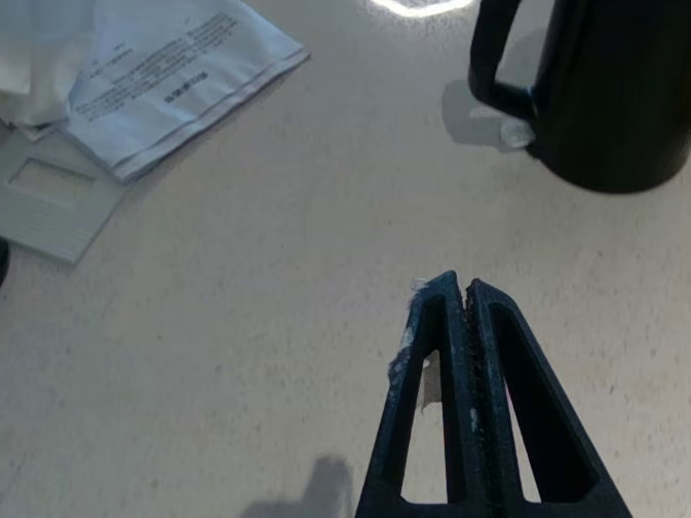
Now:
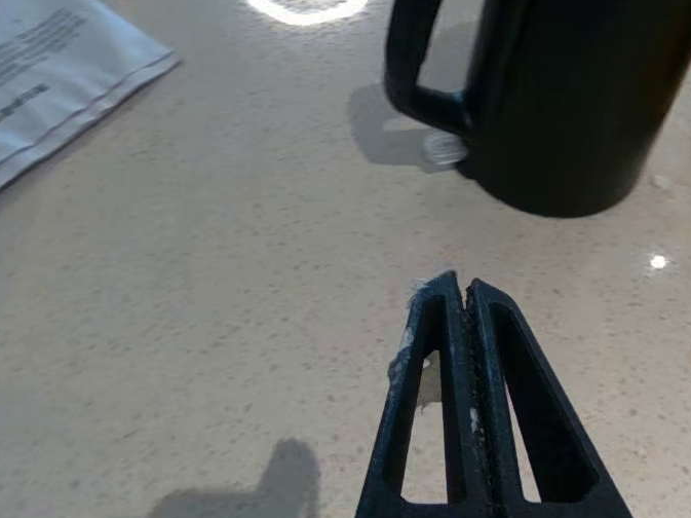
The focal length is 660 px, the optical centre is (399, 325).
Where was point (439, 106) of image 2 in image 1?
[513, 98]
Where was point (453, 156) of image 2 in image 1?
[523, 140]
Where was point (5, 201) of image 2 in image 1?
[175, 162]
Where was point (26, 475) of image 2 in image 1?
[185, 359]
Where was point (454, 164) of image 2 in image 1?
[524, 146]
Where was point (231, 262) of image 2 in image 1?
[340, 216]
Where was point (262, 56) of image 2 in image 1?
[375, 52]
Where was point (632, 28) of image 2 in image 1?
[665, 40]
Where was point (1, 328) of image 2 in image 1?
[170, 254]
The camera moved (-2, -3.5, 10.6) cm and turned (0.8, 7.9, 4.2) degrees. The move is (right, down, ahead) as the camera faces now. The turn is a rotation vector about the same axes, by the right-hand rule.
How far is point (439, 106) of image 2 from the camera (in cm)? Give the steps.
In image 1: (513, 98)
Lens distortion: small
Without the rotation = (513, 98) rotated by (-0.8, -7.9, -4.2) degrees = (404, 107)
Shift in x = 404 − 439 = -35 px
Pixels from centre = 404 − 399 = 5 px
Depth = (focal length × move right − pixels from centre × move ahead) / shift = (660 × (-2) − 5 × 10.6) / (-35) = (-1320 − 53) / (-35) = -1373 / (-35) = 39.2 cm
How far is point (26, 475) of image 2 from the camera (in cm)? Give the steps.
In image 1: (185, 359)
Lens distortion: small
Without the rotation = (185, 359) rotated by (-0.8, -7.9, -4.2) degrees = (83, 390)
Shift in y = 390 − 475 = -85 px
Pixels from centre = 390 − 325 = 65 px
Depth = (focal length × move down − pixels from centre × move ahead) / shift = (660 × (-3.5) − 65 × 10.6) / (-85) = (-2310 − 689) / (-85) = -2999 / (-85) = 35.3 cm
